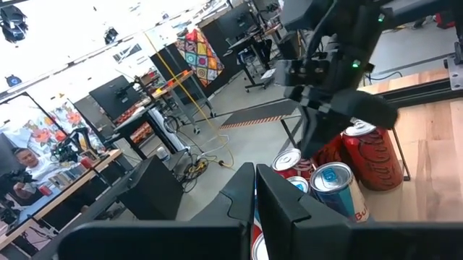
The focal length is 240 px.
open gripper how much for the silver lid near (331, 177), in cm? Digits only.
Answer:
5.1
